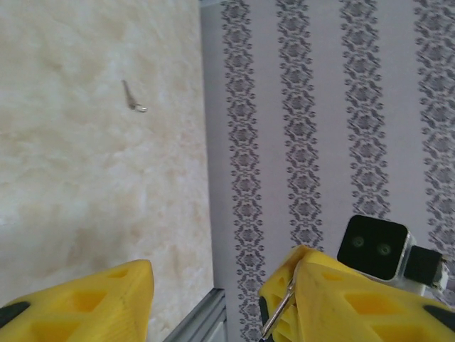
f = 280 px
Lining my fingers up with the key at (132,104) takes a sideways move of 12.8cm to the left.
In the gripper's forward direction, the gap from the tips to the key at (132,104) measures 31.8cm.
